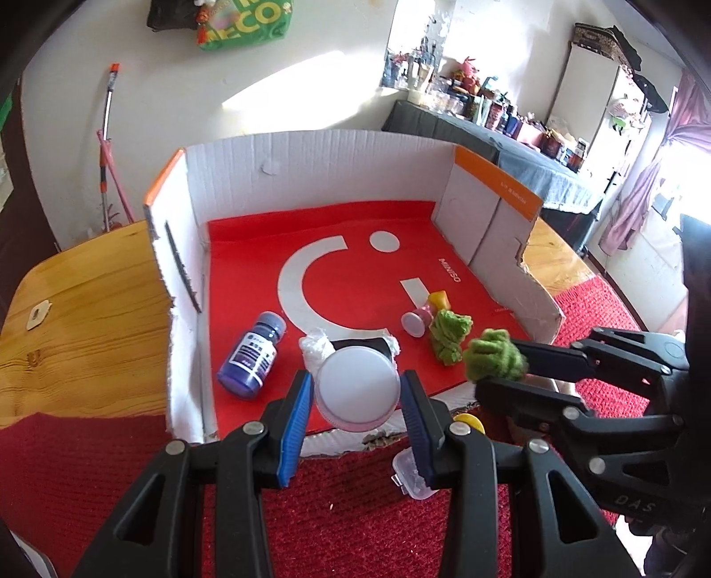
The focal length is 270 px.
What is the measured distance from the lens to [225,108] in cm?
79.9

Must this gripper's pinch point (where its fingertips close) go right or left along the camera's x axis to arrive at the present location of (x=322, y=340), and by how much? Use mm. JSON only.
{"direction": "left", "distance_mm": 21}

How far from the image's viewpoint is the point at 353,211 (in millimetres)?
283

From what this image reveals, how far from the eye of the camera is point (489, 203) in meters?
0.23

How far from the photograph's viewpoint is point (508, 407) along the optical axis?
10.6 cm

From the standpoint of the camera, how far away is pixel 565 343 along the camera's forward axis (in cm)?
23.5

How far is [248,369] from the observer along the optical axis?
0.15 metres

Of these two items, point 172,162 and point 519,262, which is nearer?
point 172,162

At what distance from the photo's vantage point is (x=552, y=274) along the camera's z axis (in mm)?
327

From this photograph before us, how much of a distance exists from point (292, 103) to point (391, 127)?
482 millimetres

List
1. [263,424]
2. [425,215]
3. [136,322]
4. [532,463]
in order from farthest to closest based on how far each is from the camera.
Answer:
1. [425,215]
2. [136,322]
3. [263,424]
4. [532,463]

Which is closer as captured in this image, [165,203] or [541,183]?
[165,203]

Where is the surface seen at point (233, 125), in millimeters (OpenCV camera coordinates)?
(-522, -771, 876)

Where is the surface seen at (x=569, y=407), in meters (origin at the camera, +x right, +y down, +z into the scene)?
(0.087, 0.041, 0.081)

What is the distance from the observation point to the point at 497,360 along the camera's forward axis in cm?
11.0

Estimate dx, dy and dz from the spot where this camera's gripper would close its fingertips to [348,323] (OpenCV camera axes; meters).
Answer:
(-0.006, -0.023, 0.082)

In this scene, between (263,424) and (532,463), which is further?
(263,424)

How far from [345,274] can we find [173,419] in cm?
18.5

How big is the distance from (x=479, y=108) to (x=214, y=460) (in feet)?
4.83

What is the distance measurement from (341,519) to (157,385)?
0.16m

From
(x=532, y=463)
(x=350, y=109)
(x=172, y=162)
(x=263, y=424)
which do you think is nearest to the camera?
(x=532, y=463)

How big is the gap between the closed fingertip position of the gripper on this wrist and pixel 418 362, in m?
0.08

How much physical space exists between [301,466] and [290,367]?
68 millimetres

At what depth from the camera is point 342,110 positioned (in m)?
1.00

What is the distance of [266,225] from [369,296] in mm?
126

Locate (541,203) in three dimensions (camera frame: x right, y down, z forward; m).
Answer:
(0.153, -0.086, 0.175)

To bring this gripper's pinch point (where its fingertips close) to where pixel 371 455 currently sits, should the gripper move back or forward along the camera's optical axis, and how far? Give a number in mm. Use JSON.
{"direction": "forward", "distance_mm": 22}
